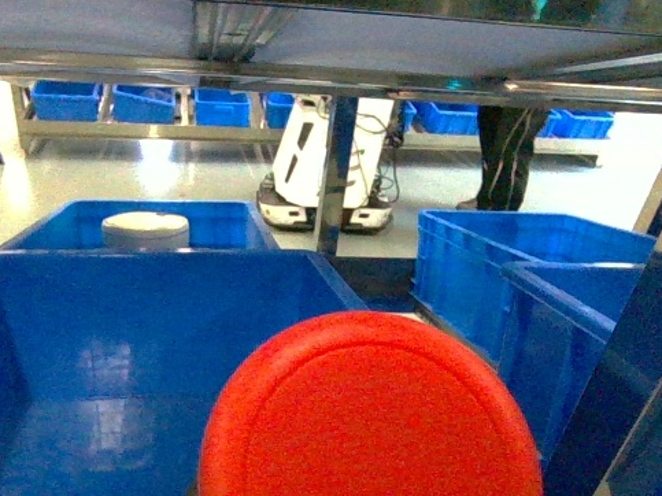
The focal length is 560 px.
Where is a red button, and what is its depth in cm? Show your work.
Location: (370, 477)
Endpoints: (199, 472), (540, 472)
Apparent size = 540 - 199 = 341 px
True size ≈ 3.9 cm
Distance = focal length × true size / apparent size = 560 × 3.9 / 341 = 6.4 cm
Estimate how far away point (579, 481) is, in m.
0.316
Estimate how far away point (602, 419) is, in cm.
29.8
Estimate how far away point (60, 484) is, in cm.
48.8
